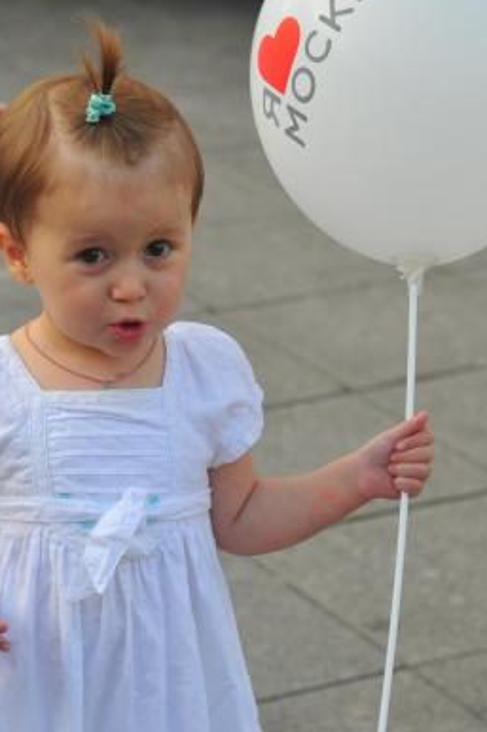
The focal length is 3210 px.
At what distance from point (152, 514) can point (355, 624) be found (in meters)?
2.08

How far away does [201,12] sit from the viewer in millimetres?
11895

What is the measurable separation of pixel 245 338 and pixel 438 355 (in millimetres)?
477

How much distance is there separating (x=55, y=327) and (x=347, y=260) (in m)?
4.66

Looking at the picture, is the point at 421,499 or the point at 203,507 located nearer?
the point at 203,507

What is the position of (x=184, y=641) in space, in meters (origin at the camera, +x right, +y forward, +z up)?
(-0.07, 3.85, -0.33)

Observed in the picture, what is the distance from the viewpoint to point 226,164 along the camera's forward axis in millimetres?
9585

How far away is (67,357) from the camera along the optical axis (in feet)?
12.8

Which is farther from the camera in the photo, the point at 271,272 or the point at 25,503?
the point at 271,272

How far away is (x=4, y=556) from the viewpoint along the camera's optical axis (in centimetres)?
385

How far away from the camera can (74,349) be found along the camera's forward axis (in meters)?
3.90

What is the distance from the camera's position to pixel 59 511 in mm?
3834

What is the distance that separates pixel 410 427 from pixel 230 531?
27cm

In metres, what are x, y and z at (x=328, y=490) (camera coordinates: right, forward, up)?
(0.11, 4.00, -0.15)

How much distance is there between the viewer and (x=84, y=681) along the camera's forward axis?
3.82 metres

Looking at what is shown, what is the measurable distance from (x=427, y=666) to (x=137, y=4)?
6.63 meters

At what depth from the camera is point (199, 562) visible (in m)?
3.90

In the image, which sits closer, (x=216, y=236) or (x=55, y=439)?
(x=55, y=439)

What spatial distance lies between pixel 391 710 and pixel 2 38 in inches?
243

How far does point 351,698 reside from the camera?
5.52 meters

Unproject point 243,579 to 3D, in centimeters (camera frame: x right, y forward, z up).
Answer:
(0, 613, -41)

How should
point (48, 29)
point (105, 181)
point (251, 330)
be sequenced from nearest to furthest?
1. point (105, 181)
2. point (251, 330)
3. point (48, 29)

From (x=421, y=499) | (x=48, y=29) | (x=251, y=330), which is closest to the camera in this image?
(x=421, y=499)
